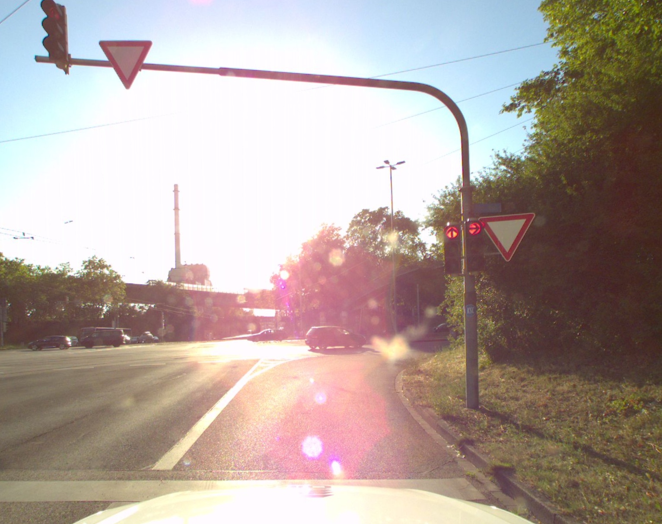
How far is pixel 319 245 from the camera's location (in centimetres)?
7981

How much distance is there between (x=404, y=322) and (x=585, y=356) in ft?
224

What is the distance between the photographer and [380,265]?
3135 inches

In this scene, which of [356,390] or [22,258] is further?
[22,258]

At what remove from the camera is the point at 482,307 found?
1066 cm

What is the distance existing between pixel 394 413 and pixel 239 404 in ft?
9.57

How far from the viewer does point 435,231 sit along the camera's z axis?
13084mm

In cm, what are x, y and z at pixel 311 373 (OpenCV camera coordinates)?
(-66, 359, 1339)

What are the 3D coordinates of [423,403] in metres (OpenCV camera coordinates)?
(1.64, 2.53, 7.46)

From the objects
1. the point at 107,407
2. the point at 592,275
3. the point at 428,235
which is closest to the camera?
the point at 107,407

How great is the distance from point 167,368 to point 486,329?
11.9 metres

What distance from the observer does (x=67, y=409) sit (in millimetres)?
7449

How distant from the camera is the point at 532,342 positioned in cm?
1000

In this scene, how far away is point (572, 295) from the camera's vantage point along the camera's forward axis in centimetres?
904

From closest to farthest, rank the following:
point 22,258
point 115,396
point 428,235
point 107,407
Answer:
point 107,407 → point 115,396 → point 428,235 → point 22,258

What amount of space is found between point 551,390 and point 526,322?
2.85 meters

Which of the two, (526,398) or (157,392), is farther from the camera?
(157,392)

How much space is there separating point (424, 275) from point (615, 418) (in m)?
39.5

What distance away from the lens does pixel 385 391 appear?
9.63m

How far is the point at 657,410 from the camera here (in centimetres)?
522

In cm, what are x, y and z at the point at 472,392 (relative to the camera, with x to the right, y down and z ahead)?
(276, 254, 827)

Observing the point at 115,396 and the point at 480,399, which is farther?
the point at 115,396

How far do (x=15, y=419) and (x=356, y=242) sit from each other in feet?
242
